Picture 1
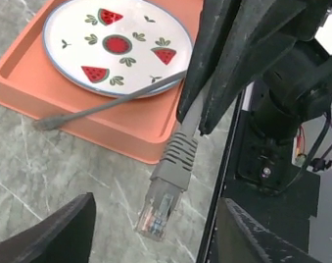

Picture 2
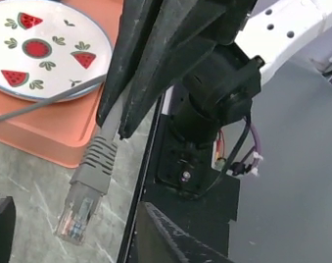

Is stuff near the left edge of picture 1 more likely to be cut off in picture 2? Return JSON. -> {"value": "yes"}
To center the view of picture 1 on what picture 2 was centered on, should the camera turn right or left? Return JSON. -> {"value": "right"}
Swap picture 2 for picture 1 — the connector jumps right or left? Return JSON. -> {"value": "right"}
